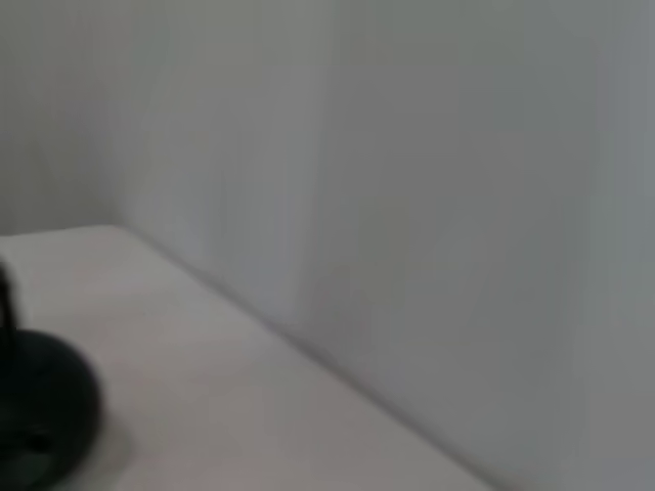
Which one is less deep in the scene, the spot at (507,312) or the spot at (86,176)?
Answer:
The spot at (507,312), I think.
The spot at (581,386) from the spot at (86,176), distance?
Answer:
Close to 81.4 centimetres.
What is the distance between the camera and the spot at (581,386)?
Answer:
About 40.7 centimetres.
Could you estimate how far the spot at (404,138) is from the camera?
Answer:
About 47.8 centimetres.
